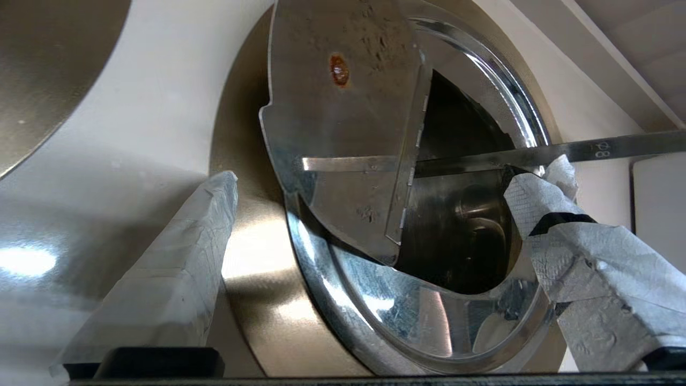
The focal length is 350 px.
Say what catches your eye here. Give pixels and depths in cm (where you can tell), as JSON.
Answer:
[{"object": "slanting ladle handle", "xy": [589, 153]}, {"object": "stainless lid", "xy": [348, 133]}, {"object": "countertop well", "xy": [252, 299], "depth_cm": 14.1}]

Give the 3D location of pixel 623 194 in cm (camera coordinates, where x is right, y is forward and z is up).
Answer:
(28.9, 35.7, 0.0)

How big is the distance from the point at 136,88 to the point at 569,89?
0.35 m

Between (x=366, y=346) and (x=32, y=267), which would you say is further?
(x=366, y=346)

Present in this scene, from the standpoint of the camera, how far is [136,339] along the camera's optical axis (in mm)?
60

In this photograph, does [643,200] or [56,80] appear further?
[643,200]

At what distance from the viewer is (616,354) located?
7.1cm

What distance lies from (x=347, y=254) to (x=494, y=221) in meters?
0.11

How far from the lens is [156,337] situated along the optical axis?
0.201 ft

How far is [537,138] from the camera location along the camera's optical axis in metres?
0.27

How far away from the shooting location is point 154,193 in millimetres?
127

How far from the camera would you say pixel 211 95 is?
0.476 feet

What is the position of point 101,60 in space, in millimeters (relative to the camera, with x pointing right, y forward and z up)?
(-89, 125, 49)

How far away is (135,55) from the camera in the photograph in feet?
0.42

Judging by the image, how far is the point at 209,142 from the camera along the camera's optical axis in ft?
0.47

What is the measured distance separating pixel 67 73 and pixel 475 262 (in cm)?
22.0

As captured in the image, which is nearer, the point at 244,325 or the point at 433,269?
the point at 244,325

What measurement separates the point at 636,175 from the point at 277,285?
0.41 m
